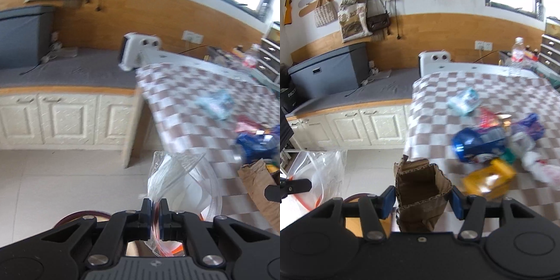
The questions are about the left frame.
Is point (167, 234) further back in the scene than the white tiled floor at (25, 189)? No.
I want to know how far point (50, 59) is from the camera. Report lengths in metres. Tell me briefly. The estimated depth of point (50, 59) from the camera is 1.081 metres.
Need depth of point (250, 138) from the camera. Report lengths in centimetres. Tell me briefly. Relative to the camera, point (250, 138) sits at a depth of 36.1 centimetres.
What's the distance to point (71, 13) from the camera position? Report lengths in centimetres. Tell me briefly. Seen from the camera, point (71, 13) lies at a depth of 110.9 centimetres.
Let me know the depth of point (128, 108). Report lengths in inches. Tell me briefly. The camera sees point (128, 108) at a depth of 44.1 inches.
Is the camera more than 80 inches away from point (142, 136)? No.
